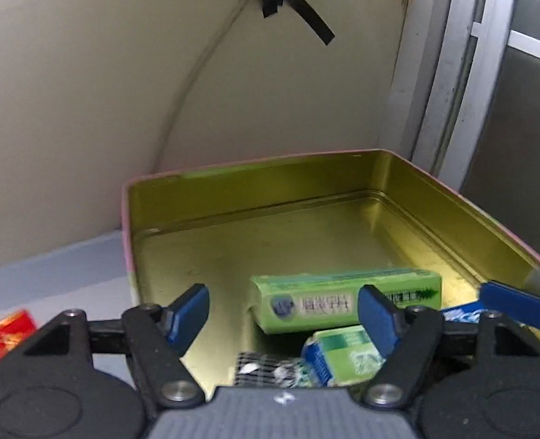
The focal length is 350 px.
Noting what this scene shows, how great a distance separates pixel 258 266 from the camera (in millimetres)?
311

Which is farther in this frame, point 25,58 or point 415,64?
point 415,64

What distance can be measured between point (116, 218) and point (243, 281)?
15.0 centimetres

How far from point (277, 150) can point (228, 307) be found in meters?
0.220

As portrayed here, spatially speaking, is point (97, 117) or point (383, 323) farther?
point (97, 117)

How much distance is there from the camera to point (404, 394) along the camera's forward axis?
6.0 cm

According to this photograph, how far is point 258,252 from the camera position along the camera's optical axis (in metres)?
0.326

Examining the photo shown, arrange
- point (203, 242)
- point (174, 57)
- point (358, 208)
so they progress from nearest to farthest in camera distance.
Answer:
point (174, 57) → point (203, 242) → point (358, 208)

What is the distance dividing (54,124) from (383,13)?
0.424 meters

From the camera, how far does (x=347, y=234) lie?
364 millimetres

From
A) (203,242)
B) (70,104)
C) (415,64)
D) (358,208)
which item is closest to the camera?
(70,104)

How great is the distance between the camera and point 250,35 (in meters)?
0.316

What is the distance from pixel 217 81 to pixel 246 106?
0.048 m

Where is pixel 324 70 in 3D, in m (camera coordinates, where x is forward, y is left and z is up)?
(0.397, -0.066, 0.183)

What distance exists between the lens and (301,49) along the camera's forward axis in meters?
0.361

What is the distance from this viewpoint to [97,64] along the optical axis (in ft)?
0.808

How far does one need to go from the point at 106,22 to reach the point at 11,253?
232 millimetres

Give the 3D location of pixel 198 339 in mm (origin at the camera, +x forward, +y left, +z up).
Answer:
(237, 52, -86)

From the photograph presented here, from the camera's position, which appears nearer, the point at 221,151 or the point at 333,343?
the point at 333,343

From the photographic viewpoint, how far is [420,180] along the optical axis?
1.168 feet

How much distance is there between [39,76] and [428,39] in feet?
1.580

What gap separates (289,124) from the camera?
40.9cm

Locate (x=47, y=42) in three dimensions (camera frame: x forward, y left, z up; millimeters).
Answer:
(209, 179, 139)
